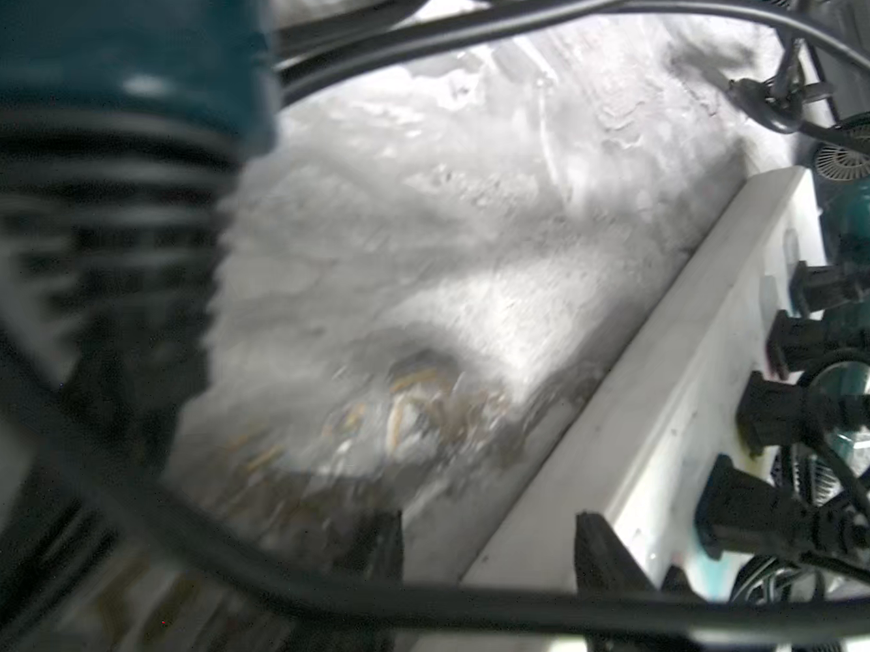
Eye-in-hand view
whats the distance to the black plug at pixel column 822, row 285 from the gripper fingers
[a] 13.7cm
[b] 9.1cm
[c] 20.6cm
[c] 20.6cm
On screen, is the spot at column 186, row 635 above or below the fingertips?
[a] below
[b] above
[a] below
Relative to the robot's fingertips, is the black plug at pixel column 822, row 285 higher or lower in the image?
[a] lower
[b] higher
[b] higher
